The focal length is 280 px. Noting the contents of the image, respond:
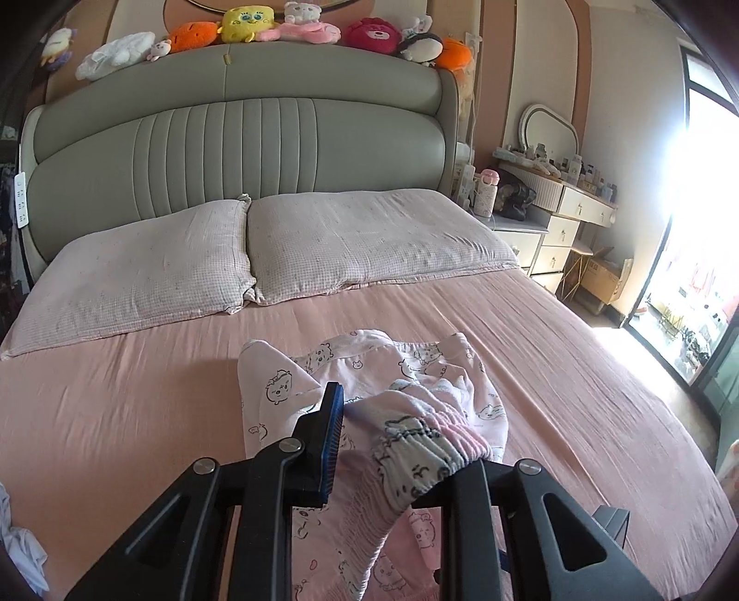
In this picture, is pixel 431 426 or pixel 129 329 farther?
pixel 129 329

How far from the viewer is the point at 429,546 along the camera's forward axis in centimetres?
20.0

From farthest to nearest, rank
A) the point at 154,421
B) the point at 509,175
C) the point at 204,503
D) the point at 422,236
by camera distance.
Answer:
the point at 509,175 > the point at 422,236 > the point at 154,421 > the point at 204,503

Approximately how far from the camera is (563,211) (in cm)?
101.8

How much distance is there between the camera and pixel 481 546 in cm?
4.2

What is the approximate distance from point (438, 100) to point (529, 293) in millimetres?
773

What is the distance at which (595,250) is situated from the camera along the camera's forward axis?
1367 millimetres

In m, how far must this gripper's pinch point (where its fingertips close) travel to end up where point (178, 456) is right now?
0.271

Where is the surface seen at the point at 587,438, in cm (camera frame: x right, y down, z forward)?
(32.5, 17.9, 29.3)

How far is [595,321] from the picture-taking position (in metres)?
1.401

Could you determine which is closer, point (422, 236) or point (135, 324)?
point (135, 324)

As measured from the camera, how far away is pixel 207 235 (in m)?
0.531

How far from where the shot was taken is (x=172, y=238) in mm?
513

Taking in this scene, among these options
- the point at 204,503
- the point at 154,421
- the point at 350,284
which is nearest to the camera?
the point at 204,503

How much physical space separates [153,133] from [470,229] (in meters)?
0.929

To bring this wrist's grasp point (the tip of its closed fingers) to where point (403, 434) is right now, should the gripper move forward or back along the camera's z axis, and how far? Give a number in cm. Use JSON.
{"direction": "back", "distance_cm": 4.6}

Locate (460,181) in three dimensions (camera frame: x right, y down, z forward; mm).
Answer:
(362, -514, 955)

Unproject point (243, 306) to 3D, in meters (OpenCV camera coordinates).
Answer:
(-0.215, -0.018, 0.470)

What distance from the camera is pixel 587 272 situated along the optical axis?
138.2 cm

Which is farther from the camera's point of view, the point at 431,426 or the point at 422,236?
the point at 422,236

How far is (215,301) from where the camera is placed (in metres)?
0.437

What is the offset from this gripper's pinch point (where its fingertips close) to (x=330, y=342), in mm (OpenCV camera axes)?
(-44, -3, 222)

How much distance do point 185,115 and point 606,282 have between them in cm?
214.1

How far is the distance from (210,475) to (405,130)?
39.18 inches

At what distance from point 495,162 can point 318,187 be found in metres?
0.959

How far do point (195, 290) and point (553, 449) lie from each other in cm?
59.9

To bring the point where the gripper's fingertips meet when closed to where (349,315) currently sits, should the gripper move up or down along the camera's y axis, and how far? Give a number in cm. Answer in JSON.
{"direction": "up", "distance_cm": 3.6}
